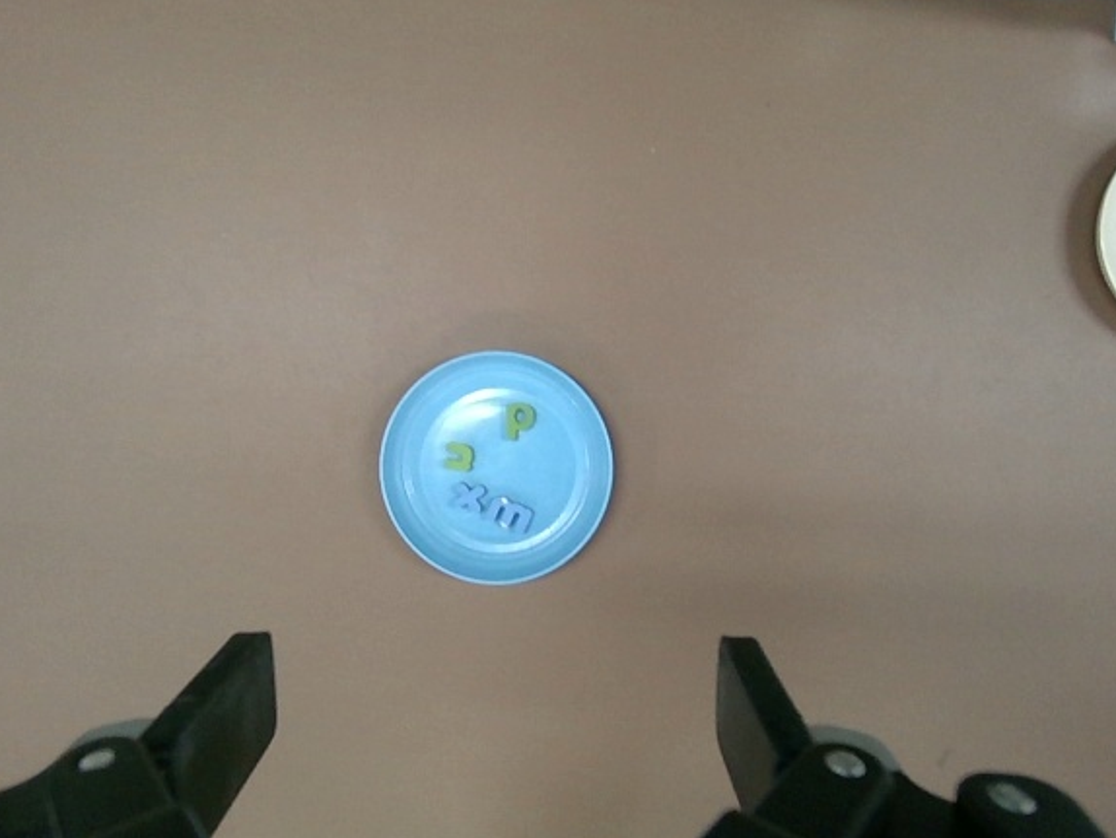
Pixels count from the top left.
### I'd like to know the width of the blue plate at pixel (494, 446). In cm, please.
19.9 centimetres

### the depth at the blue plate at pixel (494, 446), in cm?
66.4 centimetres

